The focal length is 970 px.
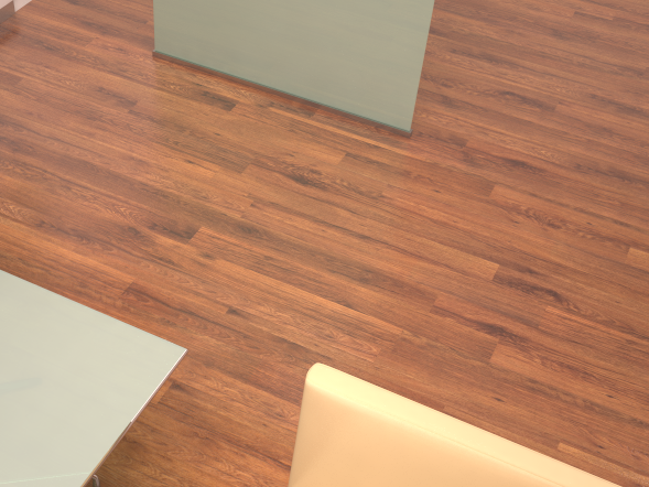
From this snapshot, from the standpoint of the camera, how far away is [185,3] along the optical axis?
14.6 ft

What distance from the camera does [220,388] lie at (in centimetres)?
322

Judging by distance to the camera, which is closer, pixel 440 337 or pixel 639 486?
pixel 639 486

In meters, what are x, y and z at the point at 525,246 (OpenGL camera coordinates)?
(0.78, -0.01, -3.90)

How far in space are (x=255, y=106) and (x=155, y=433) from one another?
1.88 m

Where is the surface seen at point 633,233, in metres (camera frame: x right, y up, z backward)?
(1.22, 0.04, -4.02)

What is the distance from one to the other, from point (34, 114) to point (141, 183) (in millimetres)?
696

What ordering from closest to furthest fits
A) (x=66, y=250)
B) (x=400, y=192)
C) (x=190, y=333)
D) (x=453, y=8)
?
(x=190, y=333) → (x=66, y=250) → (x=400, y=192) → (x=453, y=8)

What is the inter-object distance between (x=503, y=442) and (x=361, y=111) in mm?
2468

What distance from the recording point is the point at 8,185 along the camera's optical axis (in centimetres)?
389

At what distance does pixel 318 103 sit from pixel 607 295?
5.09 ft

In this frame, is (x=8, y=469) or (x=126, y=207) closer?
(x=8, y=469)

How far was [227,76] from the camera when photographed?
4.59 meters

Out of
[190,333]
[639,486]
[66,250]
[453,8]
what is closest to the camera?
[639,486]

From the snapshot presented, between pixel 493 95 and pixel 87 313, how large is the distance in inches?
104

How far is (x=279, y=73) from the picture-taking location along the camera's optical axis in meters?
4.46

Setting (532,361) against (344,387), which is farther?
(532,361)

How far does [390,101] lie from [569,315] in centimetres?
126

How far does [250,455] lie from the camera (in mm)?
3027

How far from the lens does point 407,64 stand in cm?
417

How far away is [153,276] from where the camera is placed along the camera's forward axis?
358 centimetres

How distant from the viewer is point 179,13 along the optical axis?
450cm

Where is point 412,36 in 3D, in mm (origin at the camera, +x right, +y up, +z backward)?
(356, 844, -4078)
